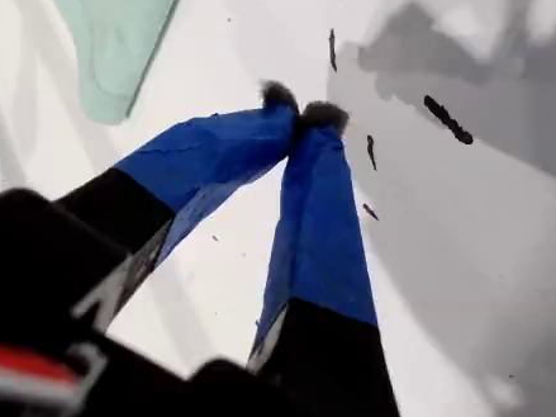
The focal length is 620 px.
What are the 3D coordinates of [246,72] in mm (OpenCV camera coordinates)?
(-10, -44, 201)

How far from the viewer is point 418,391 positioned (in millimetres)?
179

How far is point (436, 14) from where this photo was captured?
0.141m

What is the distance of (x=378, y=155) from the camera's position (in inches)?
6.52

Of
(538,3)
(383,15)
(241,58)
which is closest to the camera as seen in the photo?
(538,3)

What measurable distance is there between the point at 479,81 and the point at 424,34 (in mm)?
18

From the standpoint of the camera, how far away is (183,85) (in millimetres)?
234

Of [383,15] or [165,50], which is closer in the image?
[383,15]

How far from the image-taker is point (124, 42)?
253 mm

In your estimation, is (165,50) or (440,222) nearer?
(440,222)

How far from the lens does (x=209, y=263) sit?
27.2cm

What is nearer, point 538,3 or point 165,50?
point 538,3

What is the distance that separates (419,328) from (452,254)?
2.7 centimetres

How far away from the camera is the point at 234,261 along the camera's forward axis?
25.2 centimetres

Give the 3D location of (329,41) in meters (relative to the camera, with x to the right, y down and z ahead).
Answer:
(0.014, -0.046, 0.169)

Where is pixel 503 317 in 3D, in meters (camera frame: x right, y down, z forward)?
(0.054, 0.026, 0.149)

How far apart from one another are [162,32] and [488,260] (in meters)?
0.151

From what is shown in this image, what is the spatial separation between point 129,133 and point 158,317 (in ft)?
0.341

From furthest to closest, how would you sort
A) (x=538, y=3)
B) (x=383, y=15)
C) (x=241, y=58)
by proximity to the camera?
1. (x=241, y=58)
2. (x=383, y=15)
3. (x=538, y=3)

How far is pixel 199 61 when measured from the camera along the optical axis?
8.70 inches

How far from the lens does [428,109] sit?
0.149 meters

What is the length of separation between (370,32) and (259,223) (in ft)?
0.309

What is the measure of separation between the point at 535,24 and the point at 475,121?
0.081ft
